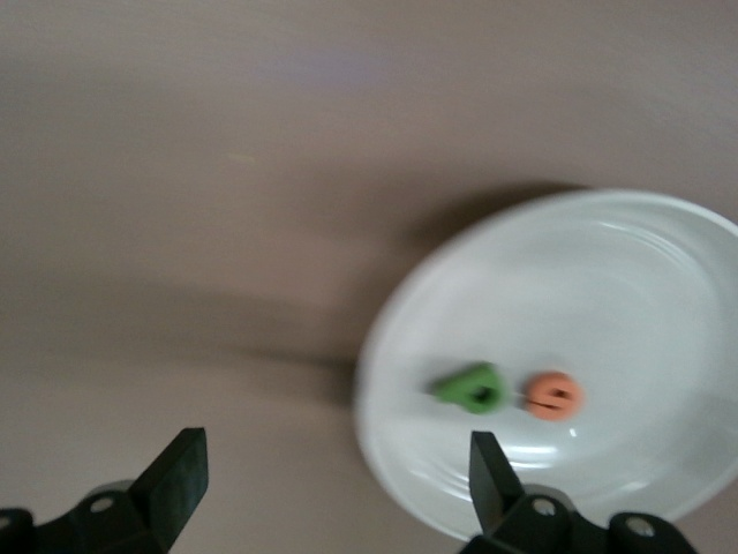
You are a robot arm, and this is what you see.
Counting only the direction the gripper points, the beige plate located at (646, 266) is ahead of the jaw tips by 1.5 inches.
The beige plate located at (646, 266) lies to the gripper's right.
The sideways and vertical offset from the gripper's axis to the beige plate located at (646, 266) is 5.2 inches to the right and 2.4 inches up.
